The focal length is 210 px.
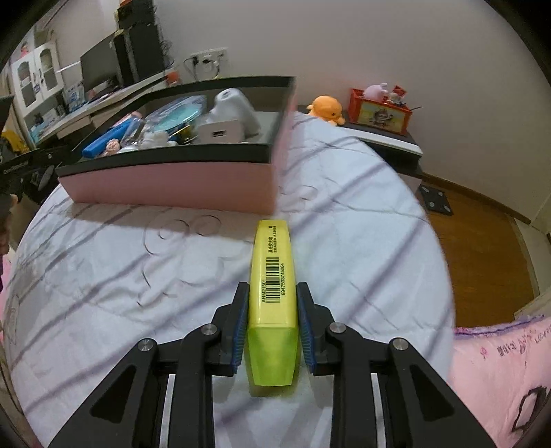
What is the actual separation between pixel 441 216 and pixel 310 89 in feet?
3.801

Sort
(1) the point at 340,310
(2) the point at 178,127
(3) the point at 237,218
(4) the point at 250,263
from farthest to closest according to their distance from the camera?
1. (2) the point at 178,127
2. (3) the point at 237,218
3. (4) the point at 250,263
4. (1) the point at 340,310

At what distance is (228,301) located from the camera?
4.70 inches

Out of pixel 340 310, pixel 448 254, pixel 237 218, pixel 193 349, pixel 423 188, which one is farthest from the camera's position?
pixel 423 188

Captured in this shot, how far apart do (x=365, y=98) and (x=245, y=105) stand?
1001 millimetres

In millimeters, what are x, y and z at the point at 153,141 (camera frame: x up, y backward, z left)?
(84, -154, 105)

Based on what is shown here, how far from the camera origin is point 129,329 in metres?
0.106

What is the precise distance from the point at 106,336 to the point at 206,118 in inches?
9.28

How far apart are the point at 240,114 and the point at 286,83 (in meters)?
0.118

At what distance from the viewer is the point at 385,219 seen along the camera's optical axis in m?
0.152

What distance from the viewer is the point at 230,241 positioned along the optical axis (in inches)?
5.71

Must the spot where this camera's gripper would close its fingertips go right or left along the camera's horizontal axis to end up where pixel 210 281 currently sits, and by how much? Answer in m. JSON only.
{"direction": "left", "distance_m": 0.039}

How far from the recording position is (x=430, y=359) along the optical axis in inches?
3.39

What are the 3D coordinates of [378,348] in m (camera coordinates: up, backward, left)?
(-0.044, -0.067, -0.042)

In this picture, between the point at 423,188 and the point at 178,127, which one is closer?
the point at 178,127

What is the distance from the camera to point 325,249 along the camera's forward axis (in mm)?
138

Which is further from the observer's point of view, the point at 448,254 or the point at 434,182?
the point at 434,182

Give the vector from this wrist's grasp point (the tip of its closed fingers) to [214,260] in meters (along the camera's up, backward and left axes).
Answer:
(0.020, -0.007, 0.039)

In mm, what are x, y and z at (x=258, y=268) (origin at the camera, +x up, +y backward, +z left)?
(-18, -116, 7)

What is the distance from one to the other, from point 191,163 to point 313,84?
1.220m

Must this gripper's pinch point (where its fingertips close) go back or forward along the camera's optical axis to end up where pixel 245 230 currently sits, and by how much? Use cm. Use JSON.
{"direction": "forward", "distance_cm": 2.2}

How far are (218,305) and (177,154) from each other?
102 mm

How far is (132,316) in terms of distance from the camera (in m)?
0.112

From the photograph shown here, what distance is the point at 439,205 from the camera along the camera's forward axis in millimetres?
1111

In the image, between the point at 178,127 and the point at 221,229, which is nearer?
the point at 221,229

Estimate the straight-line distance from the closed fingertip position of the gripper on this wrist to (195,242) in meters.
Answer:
0.066

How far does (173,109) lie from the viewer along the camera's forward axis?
0.797 ft
